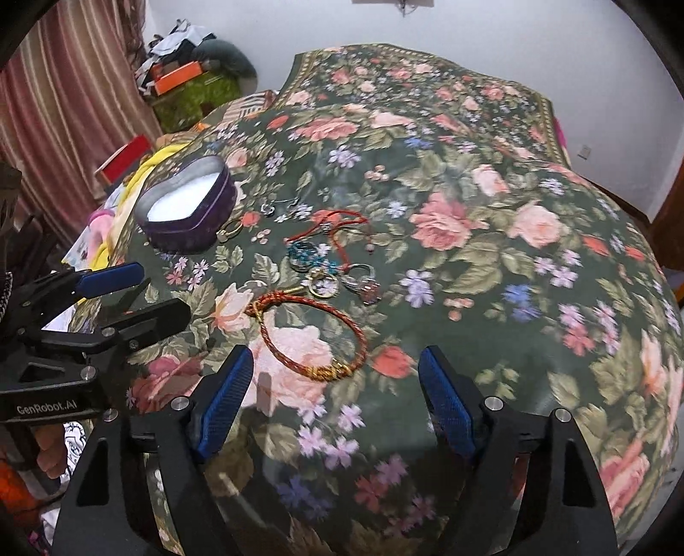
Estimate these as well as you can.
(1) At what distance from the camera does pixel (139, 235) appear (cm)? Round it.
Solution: about 21 cm
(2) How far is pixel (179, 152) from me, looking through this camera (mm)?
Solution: about 331 mm
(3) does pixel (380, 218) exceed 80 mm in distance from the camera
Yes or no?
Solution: yes
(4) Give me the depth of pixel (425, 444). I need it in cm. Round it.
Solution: about 9 cm
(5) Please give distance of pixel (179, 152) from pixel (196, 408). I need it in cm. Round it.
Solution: about 41 cm
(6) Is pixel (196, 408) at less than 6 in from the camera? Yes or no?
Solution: yes
